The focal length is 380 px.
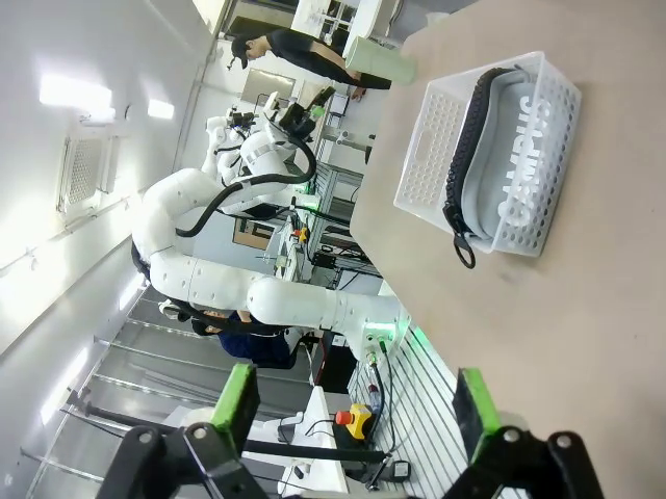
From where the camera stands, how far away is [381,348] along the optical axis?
3.127 ft

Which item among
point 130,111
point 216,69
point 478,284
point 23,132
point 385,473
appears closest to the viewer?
point 478,284

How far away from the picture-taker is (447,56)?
664 millimetres

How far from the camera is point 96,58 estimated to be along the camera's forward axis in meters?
2.103

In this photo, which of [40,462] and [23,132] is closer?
[23,132]

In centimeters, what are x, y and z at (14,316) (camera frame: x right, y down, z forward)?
(-203.7, 37.9, 176.0)

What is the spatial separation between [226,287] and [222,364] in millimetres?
3102

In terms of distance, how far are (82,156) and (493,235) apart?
2.902 m

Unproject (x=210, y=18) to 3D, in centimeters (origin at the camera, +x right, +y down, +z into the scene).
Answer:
(-165.2, -324.0, 418.5)

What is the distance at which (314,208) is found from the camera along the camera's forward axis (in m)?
2.203

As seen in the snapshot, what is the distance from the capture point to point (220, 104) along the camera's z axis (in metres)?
4.638

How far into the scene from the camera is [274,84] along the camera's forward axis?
15.399 feet

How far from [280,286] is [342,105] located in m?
4.420

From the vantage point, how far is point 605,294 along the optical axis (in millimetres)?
269

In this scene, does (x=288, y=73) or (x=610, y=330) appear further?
(x=288, y=73)

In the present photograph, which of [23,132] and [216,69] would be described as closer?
[23,132]

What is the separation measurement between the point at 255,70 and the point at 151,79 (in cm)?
180.6

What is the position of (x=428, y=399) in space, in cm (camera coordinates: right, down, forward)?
(20.2, 30.2, 74.2)

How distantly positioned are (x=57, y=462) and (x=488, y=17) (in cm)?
358.3

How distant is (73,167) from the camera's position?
2202 millimetres

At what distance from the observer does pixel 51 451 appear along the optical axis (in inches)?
83.82

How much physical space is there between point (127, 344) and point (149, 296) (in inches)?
28.73

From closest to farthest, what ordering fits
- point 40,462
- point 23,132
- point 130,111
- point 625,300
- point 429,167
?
1. point 625,300
2. point 429,167
3. point 23,132
4. point 40,462
5. point 130,111
